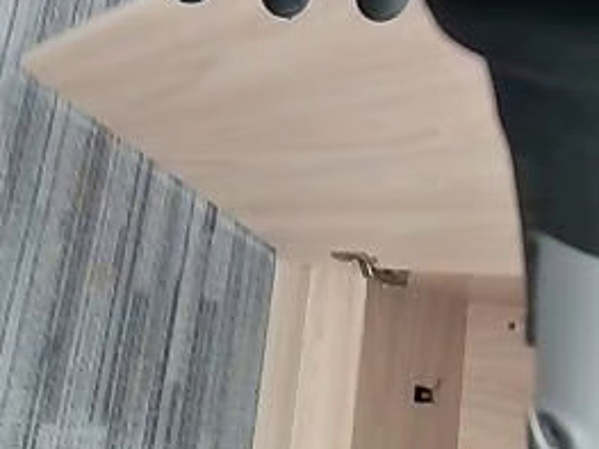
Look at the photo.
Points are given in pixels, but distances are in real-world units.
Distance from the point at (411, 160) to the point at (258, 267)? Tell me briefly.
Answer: Roughly 37.0 cm in a straight line.
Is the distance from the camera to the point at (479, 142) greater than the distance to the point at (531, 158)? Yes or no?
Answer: yes
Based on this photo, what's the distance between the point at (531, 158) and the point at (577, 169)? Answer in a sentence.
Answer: I'd say 0.5 cm.
